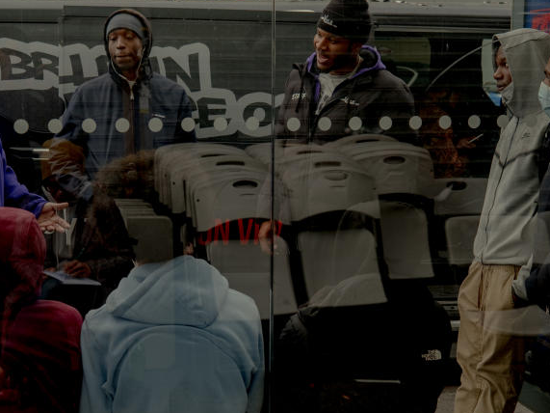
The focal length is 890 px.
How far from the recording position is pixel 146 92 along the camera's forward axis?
2437 millimetres

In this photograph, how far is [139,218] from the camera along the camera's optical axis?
8.08 ft

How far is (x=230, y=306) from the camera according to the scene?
2.51 m

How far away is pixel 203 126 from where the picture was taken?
8.24 ft

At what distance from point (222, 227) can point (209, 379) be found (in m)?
0.43

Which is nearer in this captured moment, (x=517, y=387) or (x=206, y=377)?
(x=206, y=377)

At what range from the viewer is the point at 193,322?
243 cm

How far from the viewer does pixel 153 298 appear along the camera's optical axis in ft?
7.84

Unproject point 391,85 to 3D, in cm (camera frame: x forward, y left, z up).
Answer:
(269, -35, 36)

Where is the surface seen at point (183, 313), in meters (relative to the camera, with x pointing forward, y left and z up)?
(2.42, 0.25, -0.29)

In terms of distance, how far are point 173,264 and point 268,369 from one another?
1.45 feet

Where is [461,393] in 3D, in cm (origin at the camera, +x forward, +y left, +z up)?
(304, -63, -63)

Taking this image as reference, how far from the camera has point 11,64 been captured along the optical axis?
2359 millimetres

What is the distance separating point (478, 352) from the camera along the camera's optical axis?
3.05 metres

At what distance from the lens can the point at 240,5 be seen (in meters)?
2.54

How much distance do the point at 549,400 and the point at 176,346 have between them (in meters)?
1.62

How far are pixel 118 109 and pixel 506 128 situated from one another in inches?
46.9

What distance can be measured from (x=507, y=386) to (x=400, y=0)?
1325 mm

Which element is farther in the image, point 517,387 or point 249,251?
point 517,387

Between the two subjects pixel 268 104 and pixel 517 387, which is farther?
pixel 517 387

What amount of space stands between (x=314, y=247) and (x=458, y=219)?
1.64 ft
